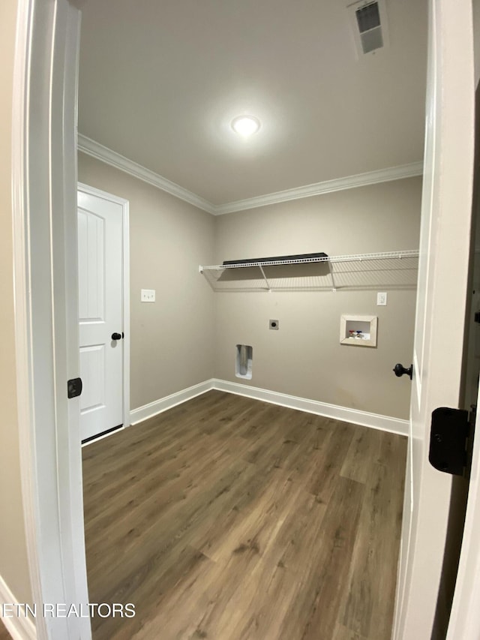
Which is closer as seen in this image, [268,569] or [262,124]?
[268,569]

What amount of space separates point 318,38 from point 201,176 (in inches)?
62.1

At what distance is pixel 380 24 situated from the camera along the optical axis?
116 cm

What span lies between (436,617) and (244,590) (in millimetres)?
984

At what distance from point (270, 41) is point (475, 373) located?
5.50ft

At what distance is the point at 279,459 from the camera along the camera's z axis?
79.4 inches

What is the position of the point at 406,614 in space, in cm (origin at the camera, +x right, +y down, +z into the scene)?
(30, 54, 47)

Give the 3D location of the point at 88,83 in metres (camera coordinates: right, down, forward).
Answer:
(-0.88, -1.38, 1.52)

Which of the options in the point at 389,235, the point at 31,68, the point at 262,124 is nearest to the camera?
the point at 31,68

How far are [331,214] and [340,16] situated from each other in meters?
1.65

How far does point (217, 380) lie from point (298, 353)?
1.25 metres

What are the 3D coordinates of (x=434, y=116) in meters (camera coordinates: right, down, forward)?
(0.38, -0.40, 0.51)

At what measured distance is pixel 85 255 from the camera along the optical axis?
2.15 metres

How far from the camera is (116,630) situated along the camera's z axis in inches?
38.4

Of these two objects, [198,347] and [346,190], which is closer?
[346,190]

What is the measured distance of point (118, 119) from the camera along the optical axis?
5.96 feet

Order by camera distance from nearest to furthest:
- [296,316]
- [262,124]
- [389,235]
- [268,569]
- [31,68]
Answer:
1. [31,68]
2. [268,569]
3. [262,124]
4. [389,235]
5. [296,316]

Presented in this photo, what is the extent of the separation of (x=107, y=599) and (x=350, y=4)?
2681mm

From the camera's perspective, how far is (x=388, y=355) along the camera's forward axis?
2453 mm

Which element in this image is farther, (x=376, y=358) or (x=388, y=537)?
(x=376, y=358)

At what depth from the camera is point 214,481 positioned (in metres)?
1.77

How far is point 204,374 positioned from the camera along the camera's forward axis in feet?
11.3

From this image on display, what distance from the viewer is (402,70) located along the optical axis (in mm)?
1385
